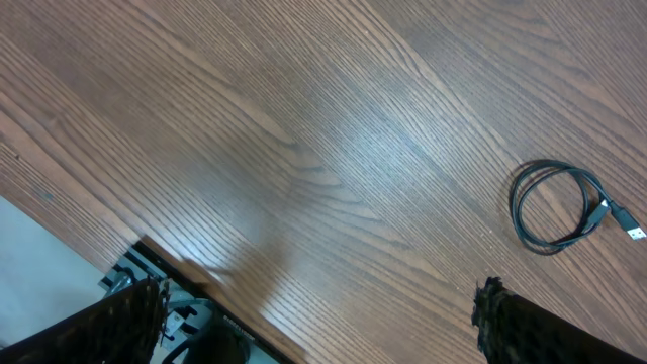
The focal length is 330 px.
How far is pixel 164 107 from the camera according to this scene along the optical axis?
35.4 centimetres

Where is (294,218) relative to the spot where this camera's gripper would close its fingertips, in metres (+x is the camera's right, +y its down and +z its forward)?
(-0.033, 0.008, 0.284)

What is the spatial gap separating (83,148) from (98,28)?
0.13 meters

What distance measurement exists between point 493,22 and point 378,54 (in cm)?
13.2

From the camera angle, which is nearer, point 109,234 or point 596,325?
point 109,234

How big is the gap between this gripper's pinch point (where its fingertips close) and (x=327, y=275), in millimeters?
307

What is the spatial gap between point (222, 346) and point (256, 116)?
242 millimetres

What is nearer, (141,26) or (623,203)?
(141,26)

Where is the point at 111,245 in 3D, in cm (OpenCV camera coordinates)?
(-24.5, 7.2, 37.4)

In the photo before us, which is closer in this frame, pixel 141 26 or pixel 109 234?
pixel 141 26

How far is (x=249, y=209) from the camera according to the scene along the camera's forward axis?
0.38m

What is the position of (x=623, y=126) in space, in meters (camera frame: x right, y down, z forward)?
(0.350, -0.065, 0.381)

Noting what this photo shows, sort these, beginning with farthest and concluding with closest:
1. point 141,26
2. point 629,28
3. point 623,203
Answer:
1. point 623,203
2. point 629,28
3. point 141,26

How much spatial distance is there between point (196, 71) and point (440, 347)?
0.44 metres

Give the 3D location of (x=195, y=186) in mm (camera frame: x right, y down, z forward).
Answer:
(-145, 4, 369)

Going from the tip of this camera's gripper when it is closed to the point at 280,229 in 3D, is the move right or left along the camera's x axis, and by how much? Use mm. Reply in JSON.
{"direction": "left", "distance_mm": 50}

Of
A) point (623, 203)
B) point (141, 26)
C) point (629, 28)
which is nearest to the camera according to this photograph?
point (141, 26)

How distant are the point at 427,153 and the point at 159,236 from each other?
0.32 meters

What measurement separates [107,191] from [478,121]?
426 millimetres

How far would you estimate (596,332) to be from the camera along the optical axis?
0.42 metres

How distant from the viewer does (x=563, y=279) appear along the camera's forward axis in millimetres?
407

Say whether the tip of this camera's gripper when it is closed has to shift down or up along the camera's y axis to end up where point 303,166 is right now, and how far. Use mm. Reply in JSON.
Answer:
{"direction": "up", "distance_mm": 52}

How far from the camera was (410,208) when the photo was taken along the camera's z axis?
384 mm

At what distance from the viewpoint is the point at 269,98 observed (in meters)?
0.36

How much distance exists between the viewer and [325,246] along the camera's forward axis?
38.6 centimetres

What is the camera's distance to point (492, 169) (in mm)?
381

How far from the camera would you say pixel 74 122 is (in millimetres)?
352
